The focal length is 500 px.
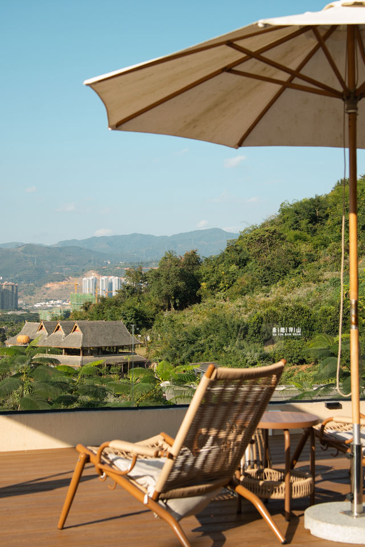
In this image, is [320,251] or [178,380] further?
[320,251]

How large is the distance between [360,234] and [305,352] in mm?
18388

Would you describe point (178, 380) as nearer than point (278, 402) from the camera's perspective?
No

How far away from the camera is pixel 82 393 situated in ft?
16.3

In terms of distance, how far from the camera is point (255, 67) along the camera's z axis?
8.80ft

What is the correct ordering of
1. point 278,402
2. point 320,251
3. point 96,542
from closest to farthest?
point 96,542
point 278,402
point 320,251

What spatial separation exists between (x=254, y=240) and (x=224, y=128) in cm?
3032

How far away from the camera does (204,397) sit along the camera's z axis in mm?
1870

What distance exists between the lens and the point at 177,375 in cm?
745

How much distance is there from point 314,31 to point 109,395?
12.4ft

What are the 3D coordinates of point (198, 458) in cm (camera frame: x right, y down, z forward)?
(6, 73, 196)

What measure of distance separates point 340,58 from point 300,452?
2.13 metres

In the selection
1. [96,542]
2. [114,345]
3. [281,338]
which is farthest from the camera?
[114,345]

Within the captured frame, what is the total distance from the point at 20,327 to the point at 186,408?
37.0m

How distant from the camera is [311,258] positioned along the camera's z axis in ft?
91.8

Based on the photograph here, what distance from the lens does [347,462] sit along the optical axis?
351 cm

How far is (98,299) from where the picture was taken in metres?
43.3

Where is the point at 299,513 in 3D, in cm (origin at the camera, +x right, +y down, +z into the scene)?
(58, 120, 249)

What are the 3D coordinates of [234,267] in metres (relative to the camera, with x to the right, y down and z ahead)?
(3.16, -0.37, 30.61)

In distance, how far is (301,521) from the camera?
2.37 m

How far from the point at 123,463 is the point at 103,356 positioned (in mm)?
20526

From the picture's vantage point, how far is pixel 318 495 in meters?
2.76

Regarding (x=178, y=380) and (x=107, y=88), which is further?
(x=178, y=380)
